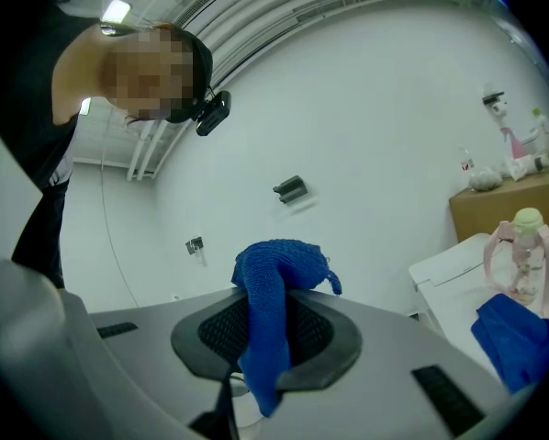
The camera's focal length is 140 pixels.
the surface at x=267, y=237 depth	96 centimetres
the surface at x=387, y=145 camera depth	59 centimetres
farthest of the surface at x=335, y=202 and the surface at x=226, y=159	The surface at x=226, y=159
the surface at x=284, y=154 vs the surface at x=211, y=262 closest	The surface at x=284, y=154
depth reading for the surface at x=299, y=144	83 centimetres
